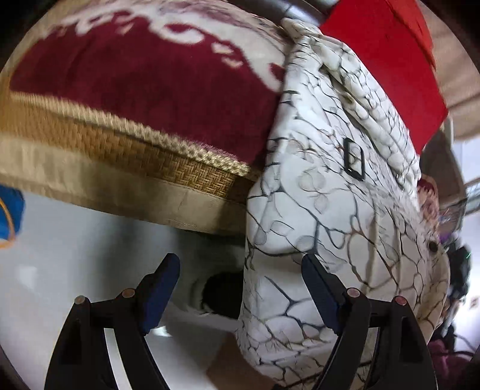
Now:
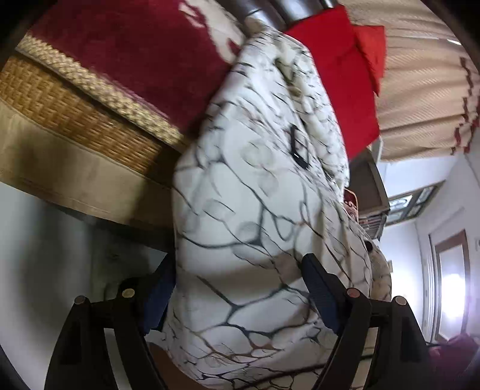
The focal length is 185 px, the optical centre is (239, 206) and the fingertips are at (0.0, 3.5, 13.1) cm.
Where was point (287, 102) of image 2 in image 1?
[339, 114]
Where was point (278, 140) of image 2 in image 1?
[330, 161]
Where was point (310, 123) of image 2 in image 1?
[367, 126]
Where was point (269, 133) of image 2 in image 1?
[321, 157]
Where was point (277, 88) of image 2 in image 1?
[328, 101]
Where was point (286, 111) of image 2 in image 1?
[339, 124]
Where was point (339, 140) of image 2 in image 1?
[403, 134]
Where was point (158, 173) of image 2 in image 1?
[236, 196]
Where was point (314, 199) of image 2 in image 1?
[366, 210]
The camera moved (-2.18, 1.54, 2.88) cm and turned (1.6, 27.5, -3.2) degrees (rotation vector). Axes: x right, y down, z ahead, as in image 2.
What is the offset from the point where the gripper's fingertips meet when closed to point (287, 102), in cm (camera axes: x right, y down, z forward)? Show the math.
Match in image 1: (339, 114)
Lens distortion: too large to triangulate
Depth ≈ 15.7 cm
Right of the camera ≈ 4.7 cm
Down from the camera ≈ -10.2 cm
From the fingertips = (right, down, depth) − fingertips = (4.7, -10.2, 15.7) − (0.0, 3.5, 13.1) = (4.7, -13.7, 2.6) cm
Between the fingers? no
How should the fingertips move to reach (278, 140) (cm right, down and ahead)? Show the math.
Match in image 1: (330, 161)
Lens distortion: too large to triangulate
Depth ≈ 11.7 cm
Right of the camera ≈ 2.7 cm
Down from the camera ≈ -4.4 cm
From the fingertips = (right, down, depth) − fingertips = (2.7, -4.4, 11.7) − (0.0, 3.5, 13.1) = (2.7, -7.9, -1.4) cm
Between the fingers? no
